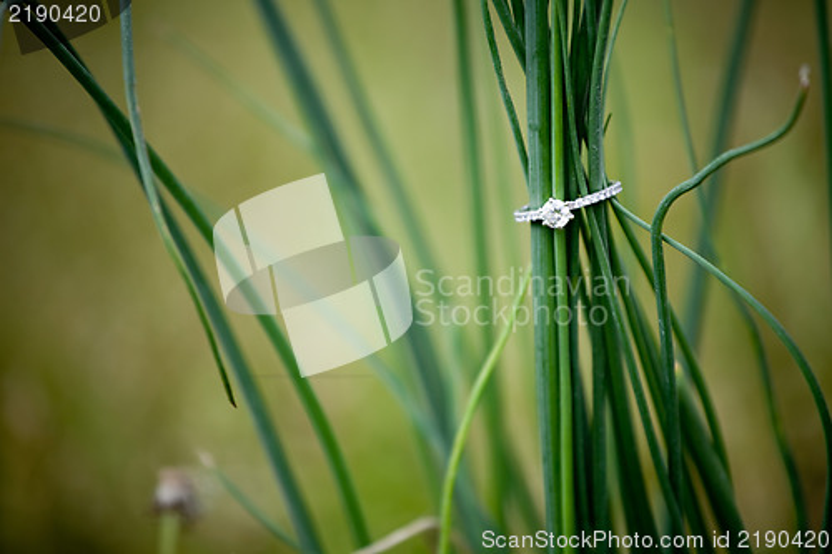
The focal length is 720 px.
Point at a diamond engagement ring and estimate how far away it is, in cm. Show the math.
Location: (563, 208)
Endpoints: (515, 220), (619, 190)
Size in the image = sqrt((619 - 515)^2 + (220 - 190)^2) = 108 px
Actual size ≈ 1.9 cm
Depth = focal length * actual size / size in the image = 720 * 1.9 / 108 = 12.7 cm
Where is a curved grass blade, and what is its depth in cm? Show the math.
Location: (664, 301)
Endpoints: (674, 491), (801, 82)
Size in the image = sqrt((801 - 674)^2 + (491 - 82)^2) = 428 px
Actual size ≈ 8.2 cm
Depth = focal length * actual size / size in the image = 720 * 8.2 / 428 = 13.8 cm
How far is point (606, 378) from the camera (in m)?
0.14
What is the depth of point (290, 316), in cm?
18.9
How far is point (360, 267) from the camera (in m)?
0.20
